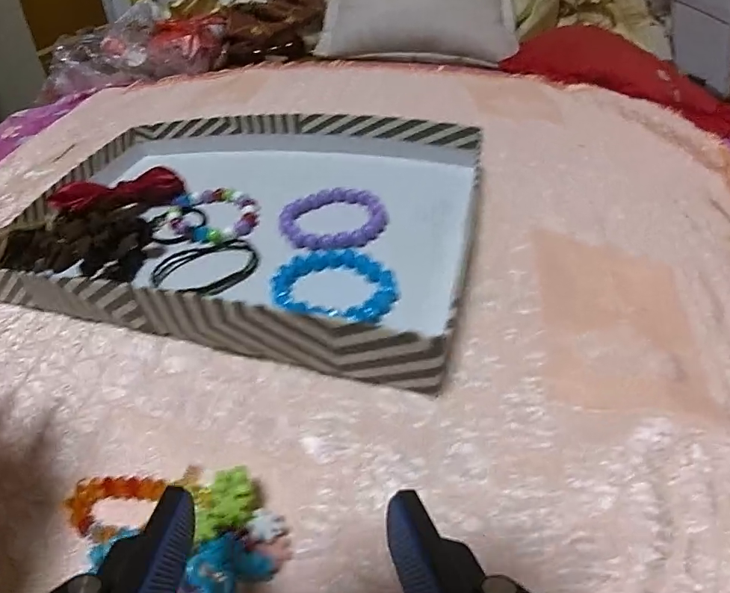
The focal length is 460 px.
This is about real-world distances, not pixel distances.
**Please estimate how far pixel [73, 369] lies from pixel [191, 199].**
161 mm

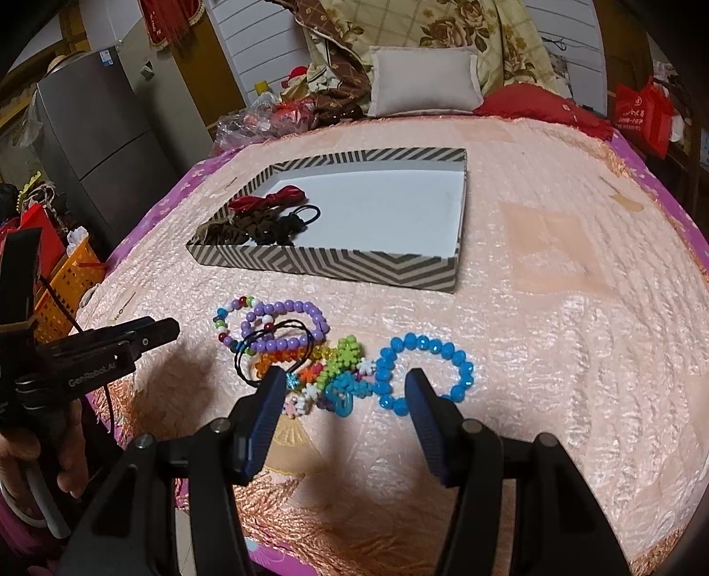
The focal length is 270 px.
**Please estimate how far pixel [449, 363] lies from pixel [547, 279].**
119 mm

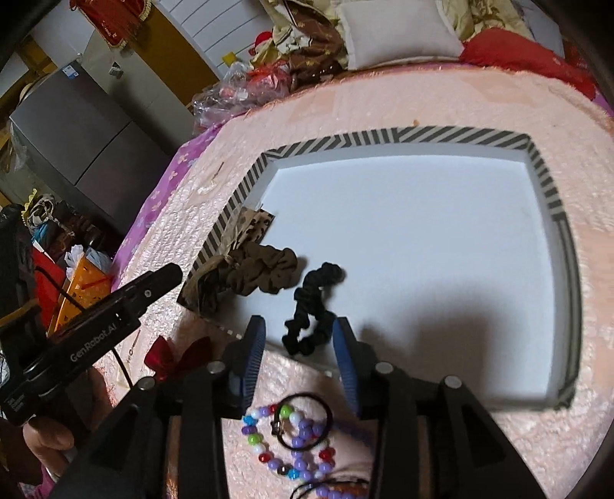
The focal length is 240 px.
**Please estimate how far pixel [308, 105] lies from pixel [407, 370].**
508 mm

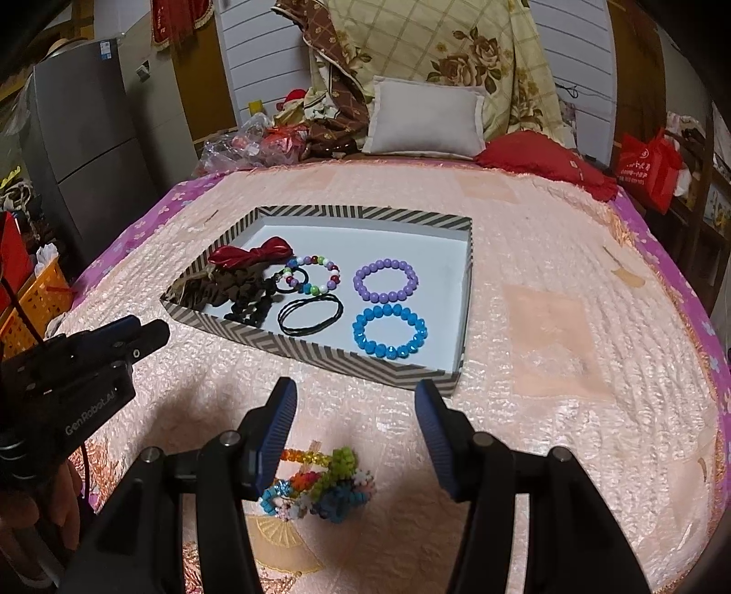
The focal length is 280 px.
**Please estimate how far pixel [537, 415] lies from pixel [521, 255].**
220 mm

